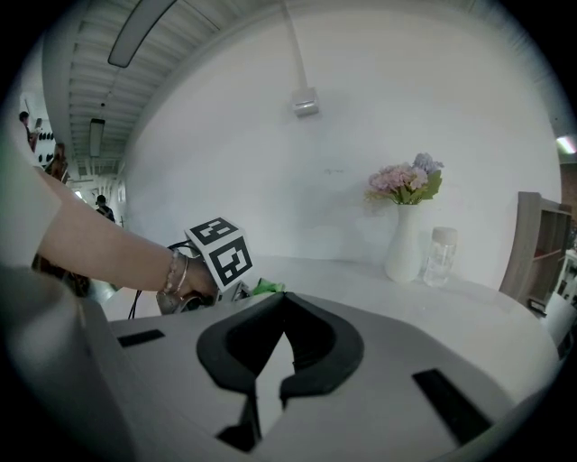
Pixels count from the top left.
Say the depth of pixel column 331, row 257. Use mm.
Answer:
478mm
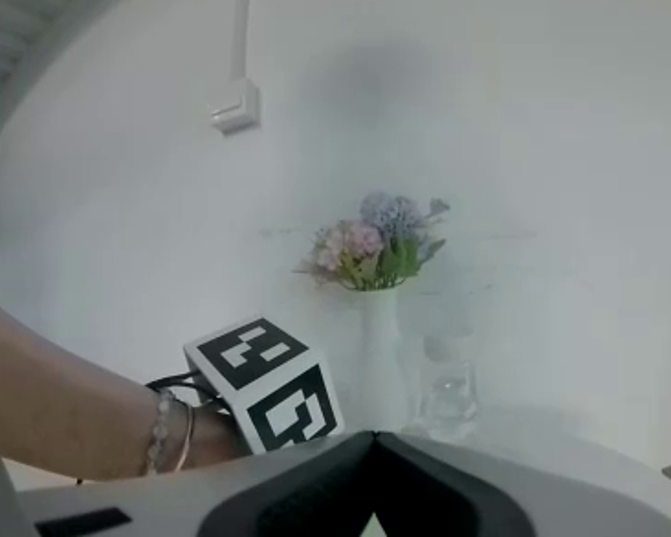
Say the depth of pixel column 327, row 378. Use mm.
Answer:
166mm
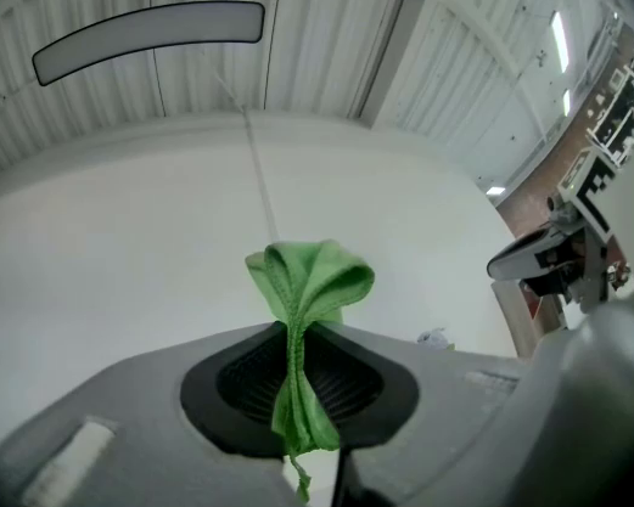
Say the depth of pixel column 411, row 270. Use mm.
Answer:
693mm
